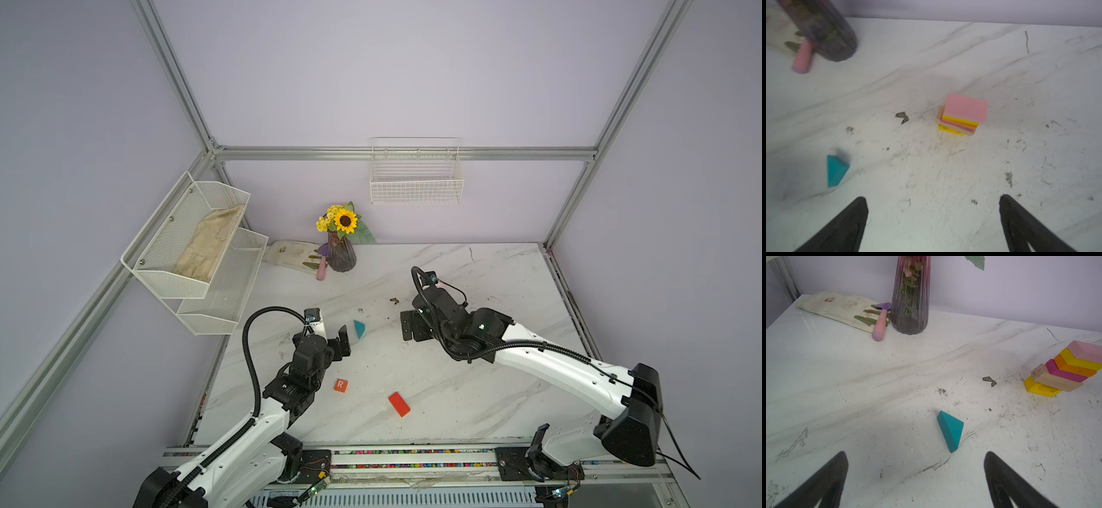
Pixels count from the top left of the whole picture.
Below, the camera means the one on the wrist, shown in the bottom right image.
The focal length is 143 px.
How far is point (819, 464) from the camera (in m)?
0.197
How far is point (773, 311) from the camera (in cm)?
39.4
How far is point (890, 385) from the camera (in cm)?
28.7
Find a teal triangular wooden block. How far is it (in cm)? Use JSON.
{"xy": [951, 430], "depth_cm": 21.8}
